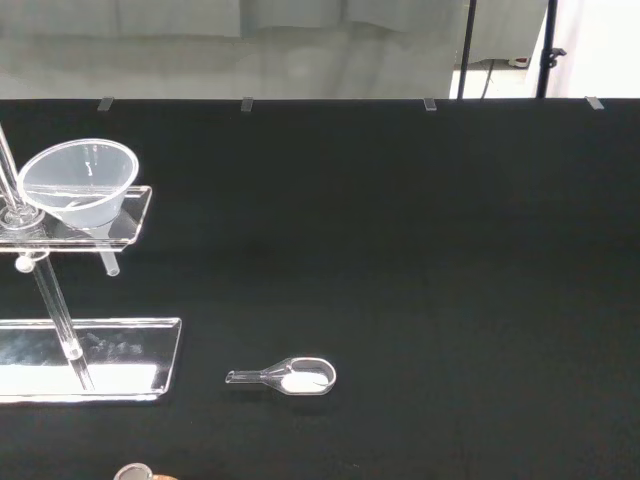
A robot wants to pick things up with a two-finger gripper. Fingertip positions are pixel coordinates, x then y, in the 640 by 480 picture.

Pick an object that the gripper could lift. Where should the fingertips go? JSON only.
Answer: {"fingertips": [[294, 396], [306, 348]]}

